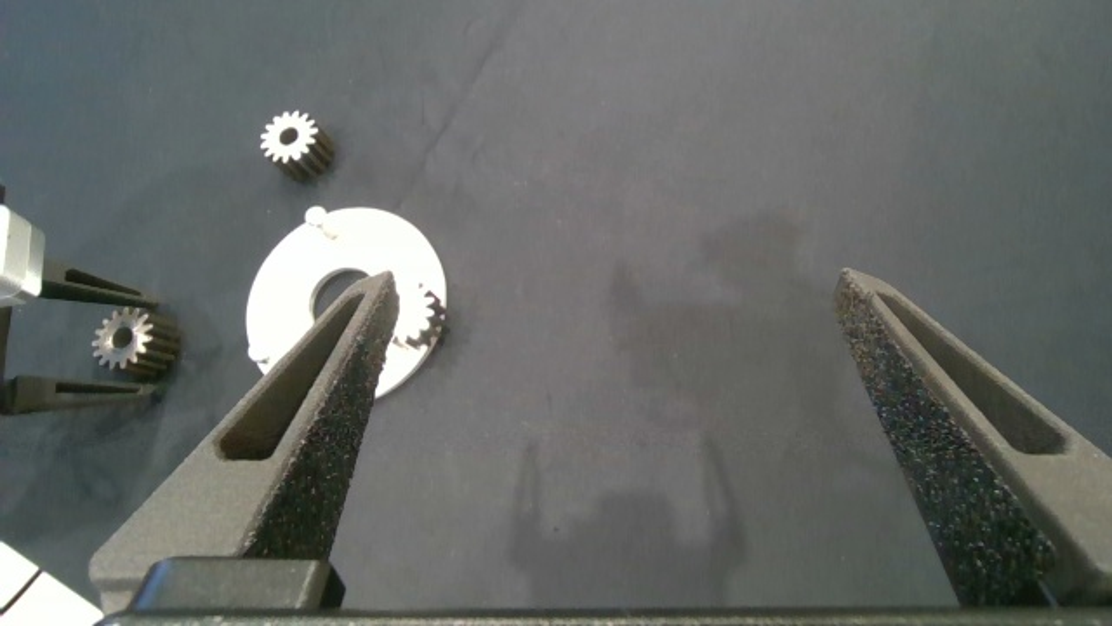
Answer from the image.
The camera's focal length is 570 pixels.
Calling sorted(objects, key=lambda o: o.y) on pixel coordinates with y pointing down, which is first, the gear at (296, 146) or the white disc? the gear
Is the white disc closest to the left or right edge of the photo? left
Is the left half of the image free of the gear? no
When the gear is dragged toward the photo's centre, which side of it leads, left or right? right
If y counts upward from the bottom of the image, does min(y of the gear, y of the white disc) equal the y of the gear? no
